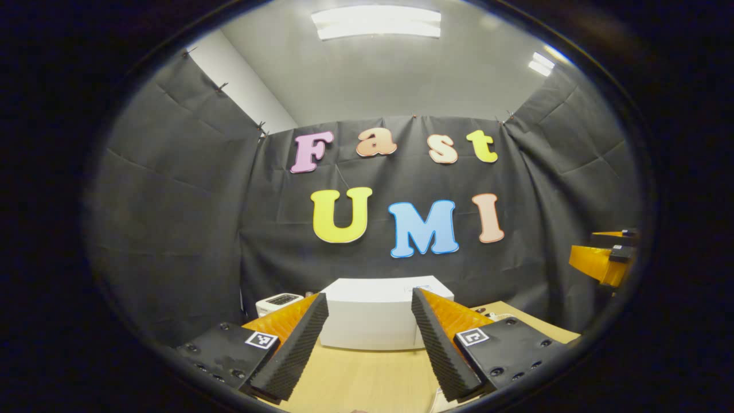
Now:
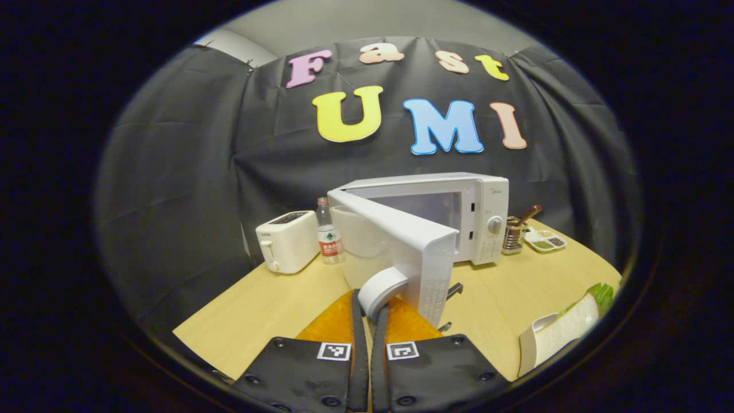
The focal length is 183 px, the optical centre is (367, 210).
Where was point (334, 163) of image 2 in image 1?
[324, 258]
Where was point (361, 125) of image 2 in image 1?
[349, 229]
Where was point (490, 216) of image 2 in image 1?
hidden
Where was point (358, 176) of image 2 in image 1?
[343, 273]
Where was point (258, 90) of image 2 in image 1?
[266, 167]
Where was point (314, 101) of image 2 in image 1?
[312, 196]
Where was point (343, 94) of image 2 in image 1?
[337, 193]
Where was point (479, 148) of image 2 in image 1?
[454, 247]
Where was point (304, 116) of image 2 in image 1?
[303, 209]
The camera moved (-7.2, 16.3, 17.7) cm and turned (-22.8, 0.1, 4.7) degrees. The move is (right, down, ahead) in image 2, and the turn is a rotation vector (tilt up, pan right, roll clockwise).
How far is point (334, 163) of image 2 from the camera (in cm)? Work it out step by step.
Same point in image 1: (324, 258)
Lens distortion: too large to triangulate
Estimated depth ≈ 77.2 cm
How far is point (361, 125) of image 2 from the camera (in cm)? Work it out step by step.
Same point in image 1: (349, 229)
Lens distortion: too large to triangulate
Estimated depth ≈ 73.4 cm
